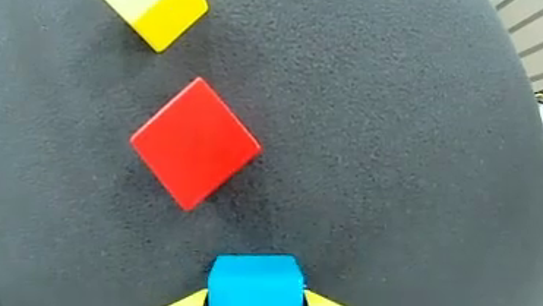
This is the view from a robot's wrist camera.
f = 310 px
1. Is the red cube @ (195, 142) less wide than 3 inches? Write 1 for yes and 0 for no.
1
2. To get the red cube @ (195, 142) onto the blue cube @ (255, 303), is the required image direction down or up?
down
